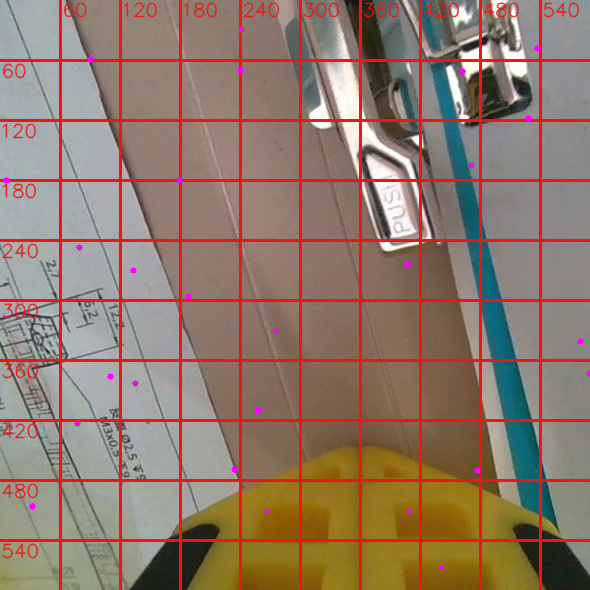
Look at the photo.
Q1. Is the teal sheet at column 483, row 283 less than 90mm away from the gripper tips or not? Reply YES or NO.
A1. YES

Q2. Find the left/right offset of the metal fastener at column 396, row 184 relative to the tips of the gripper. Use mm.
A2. 4mm to the right

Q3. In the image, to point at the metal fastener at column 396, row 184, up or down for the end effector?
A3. up

